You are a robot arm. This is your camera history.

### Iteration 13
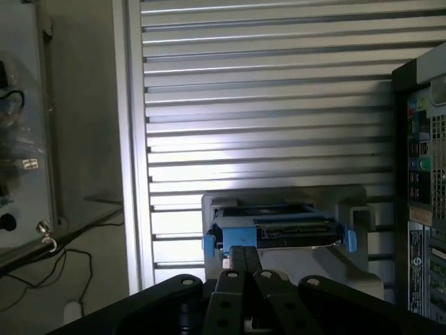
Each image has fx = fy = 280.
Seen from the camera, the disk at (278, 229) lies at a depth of 0.22 m.
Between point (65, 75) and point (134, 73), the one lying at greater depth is point (65, 75).

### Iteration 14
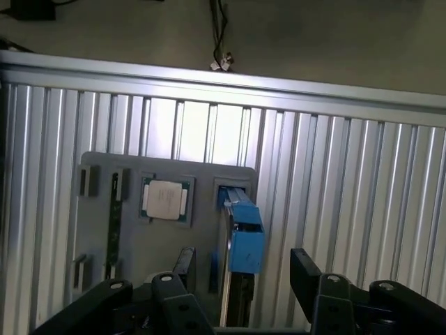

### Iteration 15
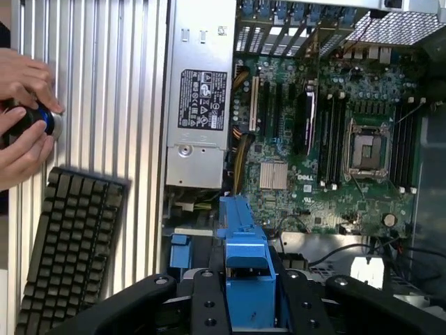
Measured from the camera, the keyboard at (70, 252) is 0.45 m away.
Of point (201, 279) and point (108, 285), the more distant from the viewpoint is point (108, 285).
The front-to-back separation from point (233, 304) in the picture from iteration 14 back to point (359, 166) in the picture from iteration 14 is 0.15 m.
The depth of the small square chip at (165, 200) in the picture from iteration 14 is 0.31 m.
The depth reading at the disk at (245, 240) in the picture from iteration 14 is 0.17 m.
